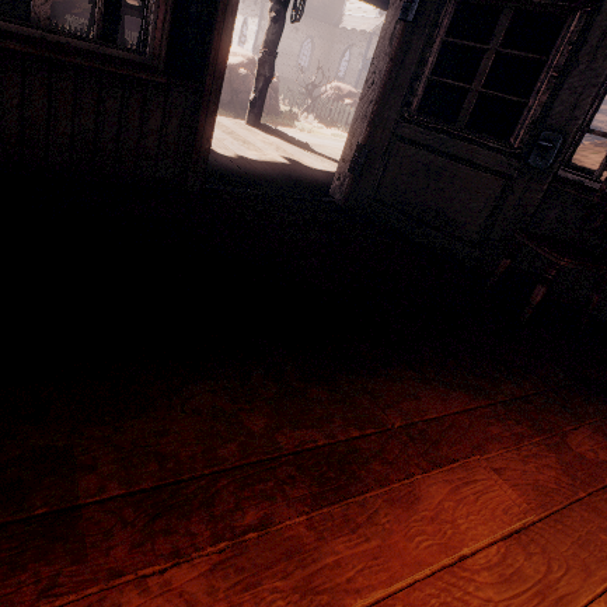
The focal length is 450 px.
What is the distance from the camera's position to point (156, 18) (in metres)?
2.83

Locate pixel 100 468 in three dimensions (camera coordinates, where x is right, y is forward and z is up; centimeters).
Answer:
(-60, 131, -48)

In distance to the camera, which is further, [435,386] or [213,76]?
[213,76]

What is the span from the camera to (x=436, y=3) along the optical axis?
358cm

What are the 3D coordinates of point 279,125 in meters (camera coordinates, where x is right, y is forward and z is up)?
(-0.89, 15.41, 6.35)

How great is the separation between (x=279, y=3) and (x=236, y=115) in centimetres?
820

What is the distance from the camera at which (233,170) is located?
4560mm

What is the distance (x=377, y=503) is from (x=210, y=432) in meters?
0.59

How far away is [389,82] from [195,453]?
3716 mm

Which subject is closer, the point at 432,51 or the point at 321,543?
the point at 321,543

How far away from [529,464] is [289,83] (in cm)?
3339

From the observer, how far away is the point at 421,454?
178cm

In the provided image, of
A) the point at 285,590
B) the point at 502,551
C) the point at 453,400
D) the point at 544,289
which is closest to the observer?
the point at 285,590

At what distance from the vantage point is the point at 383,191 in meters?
4.25

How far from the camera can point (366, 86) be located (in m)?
4.19

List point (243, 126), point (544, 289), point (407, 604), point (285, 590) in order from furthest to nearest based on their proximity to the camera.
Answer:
point (243, 126) > point (544, 289) > point (407, 604) > point (285, 590)

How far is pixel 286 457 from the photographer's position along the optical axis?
5.13 feet

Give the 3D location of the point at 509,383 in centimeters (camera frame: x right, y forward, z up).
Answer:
(106, 244, -40)

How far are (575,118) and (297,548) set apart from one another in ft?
11.0

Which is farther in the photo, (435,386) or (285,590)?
(435,386)

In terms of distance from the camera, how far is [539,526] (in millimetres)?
1658

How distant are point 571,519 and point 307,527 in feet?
3.35

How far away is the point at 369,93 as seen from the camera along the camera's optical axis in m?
4.16
